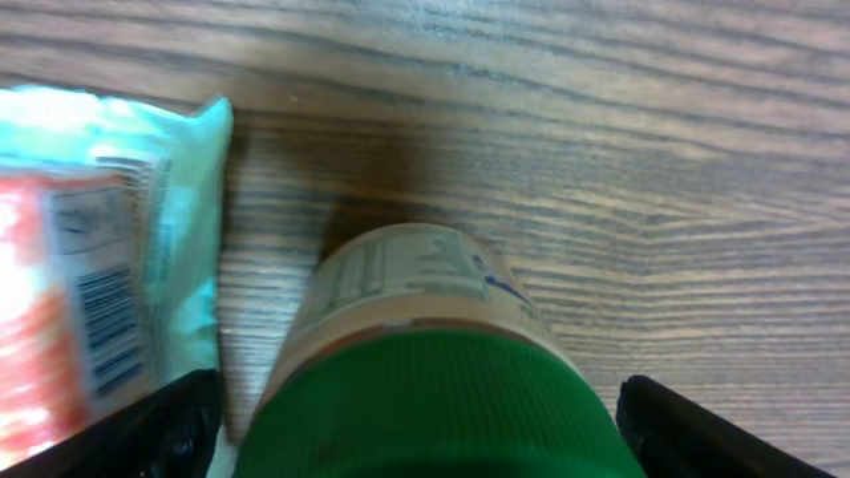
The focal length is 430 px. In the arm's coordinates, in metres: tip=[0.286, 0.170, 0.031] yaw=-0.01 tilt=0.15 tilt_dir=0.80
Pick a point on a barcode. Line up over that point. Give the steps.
Barcode: at (104, 287)
Going straight down, the gripper lands at: (408, 310)
Gap right in the picture ~ -0.061 m
Gap up in the picture ~ 0.028 m
Picture right, in the arm's axes = (cos(yaw), sin(yaw)) = (cos(-0.01), sin(-0.01)) = (1.000, -0.010)
Picture up, in the arm's axes = (-sin(yaw), cos(yaw)) = (0.010, 1.000)
Move = gap right * picture right + gap up * picture up = -0.061 * (1.000, -0.010) + 0.028 * (0.010, 1.000) = (-0.061, 0.029) m
Goal = tip + move = (0.286, 0.170) + (-0.061, 0.029) = (0.225, 0.199) m
Distance to move = sqrt((-0.061)**2 + 0.029**2) = 0.068 m
Lined up already (within 0.02 m)? 0.068 >= 0.02, so no
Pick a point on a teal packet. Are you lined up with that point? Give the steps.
Teal packet: at (77, 128)
Going straight down, the gripper lands at: (408, 310)
Gap right in the picture ~ -0.079 m
Gap up in the picture ~ 0.056 m
Picture right, in the arm's axes = (cos(yaw), sin(yaw)) = (cos(-0.01), sin(-0.01)) = (1.000, -0.010)
Picture up, in the arm's axes = (-sin(yaw), cos(yaw)) = (0.010, 1.000)
Move = gap right * picture right + gap up * picture up = -0.079 * (1.000, -0.010) + 0.056 * (0.010, 1.000) = (-0.078, 0.057) m
Goal = tip + move = (0.286, 0.170) + (-0.078, 0.057) = (0.208, 0.227) m
Distance to move = sqrt((-0.078)**2 + 0.057**2) = 0.097 m
Lined up (within 0.02 m)? 0.097 >= 0.02, so no
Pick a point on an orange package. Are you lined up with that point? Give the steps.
Orange package: at (75, 376)
Going straight down, the gripper lands at: (408, 310)
Gap right in the picture ~ -0.065 m
Gap up in the picture ~ 0.014 m (measured in the arm's xy plane; from this camera angle, the point appears below the landing spot)
Picture right, in the arm's axes = (cos(yaw), sin(yaw)) = (cos(-0.01), sin(-0.01)) = (1.000, -0.010)
Picture up, in the arm's axes = (-sin(yaw), cos(yaw)) = (0.010, 1.000)
Move = gap right * picture right + gap up * picture up = -0.065 * (1.000, -0.010) + 0.014 * (0.010, 1.000) = (-0.065, 0.015) m
Goal = tip + move = (0.286, 0.170) + (-0.065, 0.015) = (0.221, 0.185) m
Distance to move = sqrt((-0.065)**2 + 0.015**2) = 0.067 m
Lined up (within 0.02 m)? 0.067 >= 0.02, so no
